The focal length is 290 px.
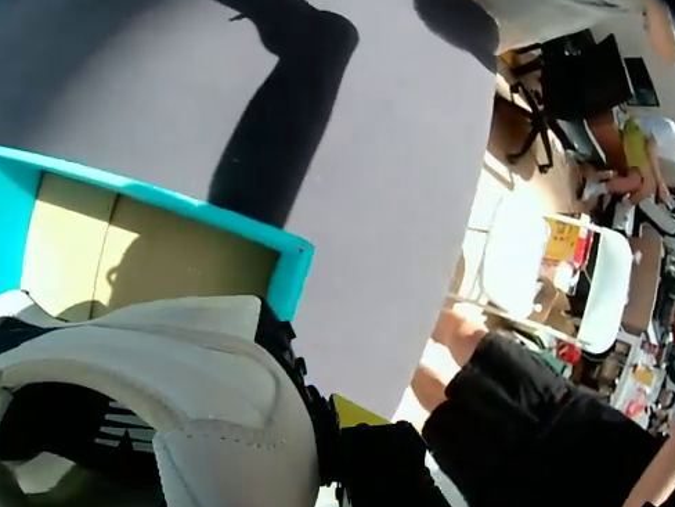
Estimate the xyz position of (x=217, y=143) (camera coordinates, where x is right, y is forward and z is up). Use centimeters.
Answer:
(-13.5, 30.5, 13.2)

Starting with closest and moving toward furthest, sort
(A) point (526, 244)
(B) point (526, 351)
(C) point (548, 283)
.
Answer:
(B) point (526, 351)
(A) point (526, 244)
(C) point (548, 283)

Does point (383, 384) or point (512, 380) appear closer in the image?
point (383, 384)

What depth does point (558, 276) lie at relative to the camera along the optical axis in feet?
3.985

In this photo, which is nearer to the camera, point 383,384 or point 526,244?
point 383,384

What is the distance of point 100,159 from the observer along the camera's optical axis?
0.858 feet

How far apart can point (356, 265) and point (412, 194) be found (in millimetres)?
123

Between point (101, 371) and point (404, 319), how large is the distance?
371mm

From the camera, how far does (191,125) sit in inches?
11.59

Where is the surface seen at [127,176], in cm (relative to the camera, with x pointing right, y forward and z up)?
(-24.5, 27.6, 10.0)

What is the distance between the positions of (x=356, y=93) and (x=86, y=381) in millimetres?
398

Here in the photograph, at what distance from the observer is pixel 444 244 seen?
0.397 meters

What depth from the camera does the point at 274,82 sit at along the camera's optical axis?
319 mm

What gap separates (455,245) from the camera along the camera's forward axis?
404mm

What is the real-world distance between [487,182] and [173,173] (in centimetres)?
141.8

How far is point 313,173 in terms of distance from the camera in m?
0.340

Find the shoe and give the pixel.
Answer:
(186,417)

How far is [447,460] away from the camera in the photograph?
1.656 feet
